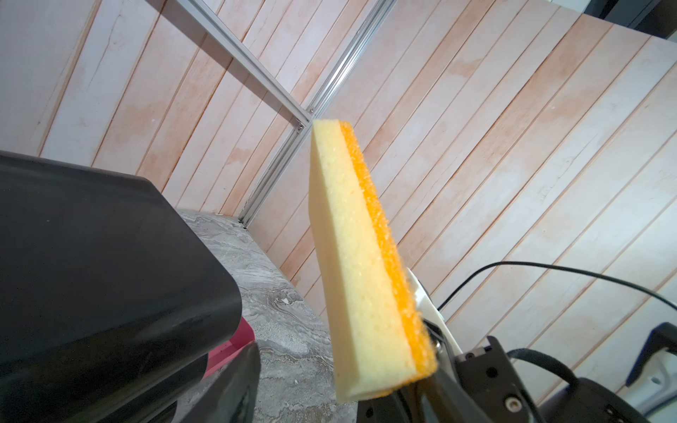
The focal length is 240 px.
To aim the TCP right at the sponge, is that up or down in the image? Up
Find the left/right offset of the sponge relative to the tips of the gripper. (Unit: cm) 0.4 cm right
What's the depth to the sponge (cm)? ~7.8 cm
